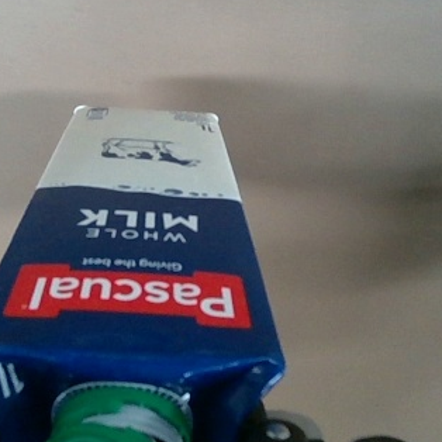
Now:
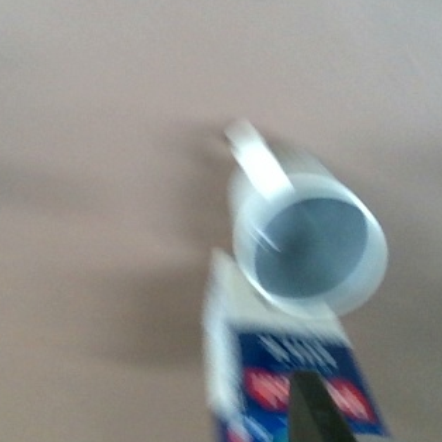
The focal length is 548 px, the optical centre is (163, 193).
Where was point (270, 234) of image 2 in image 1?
out of view
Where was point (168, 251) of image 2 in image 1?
out of view
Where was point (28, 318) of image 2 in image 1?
[381, 357]
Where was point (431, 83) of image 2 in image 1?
out of view
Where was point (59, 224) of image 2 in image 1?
[407, 273]
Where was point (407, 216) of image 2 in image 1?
out of view
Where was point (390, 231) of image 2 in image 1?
out of view
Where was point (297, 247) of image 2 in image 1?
out of view
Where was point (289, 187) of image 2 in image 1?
out of view
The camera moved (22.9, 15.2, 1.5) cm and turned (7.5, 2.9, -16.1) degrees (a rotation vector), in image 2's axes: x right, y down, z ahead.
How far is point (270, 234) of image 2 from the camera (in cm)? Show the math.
In image 1: out of view, so can't triangulate
Depth by eye: about 42.5 cm
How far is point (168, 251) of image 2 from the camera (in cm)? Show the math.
In image 1: out of view, so can't triangulate
Depth by eye: about 43.4 cm
